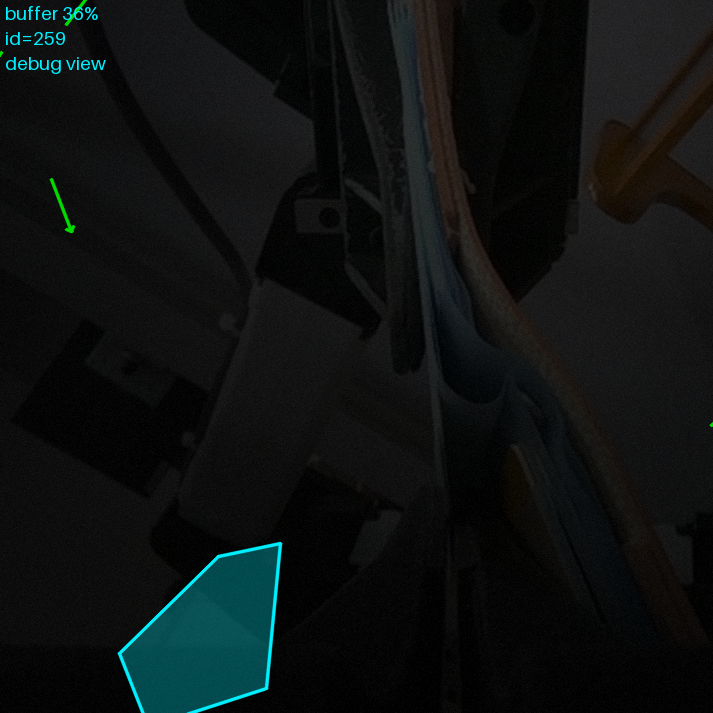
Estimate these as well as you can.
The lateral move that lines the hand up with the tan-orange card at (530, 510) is 0.012 m to the right.
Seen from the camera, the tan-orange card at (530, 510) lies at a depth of 0.114 m.
